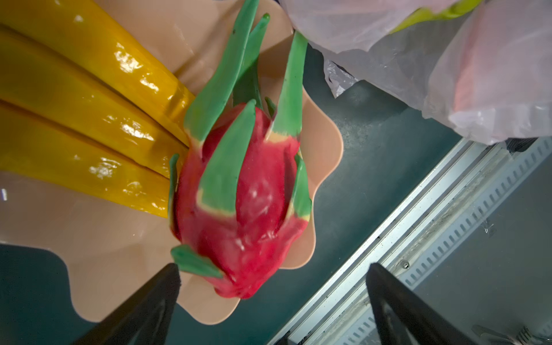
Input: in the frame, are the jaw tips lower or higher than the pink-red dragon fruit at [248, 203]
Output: The jaw tips are lower in the frame.
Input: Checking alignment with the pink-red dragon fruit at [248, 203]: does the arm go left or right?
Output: I'm going with left.
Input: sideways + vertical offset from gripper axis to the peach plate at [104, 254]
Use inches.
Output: Move 5.8 in to the left and 1.9 in down.
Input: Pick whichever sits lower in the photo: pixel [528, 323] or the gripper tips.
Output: Pixel [528, 323] is lower in the photo.
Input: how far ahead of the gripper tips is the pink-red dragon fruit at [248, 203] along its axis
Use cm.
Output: Estimated 2.4 cm.
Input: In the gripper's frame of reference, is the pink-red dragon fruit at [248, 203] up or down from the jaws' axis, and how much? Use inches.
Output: The gripper should go 1.0 in up.
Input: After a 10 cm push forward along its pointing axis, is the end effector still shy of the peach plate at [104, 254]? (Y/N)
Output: N
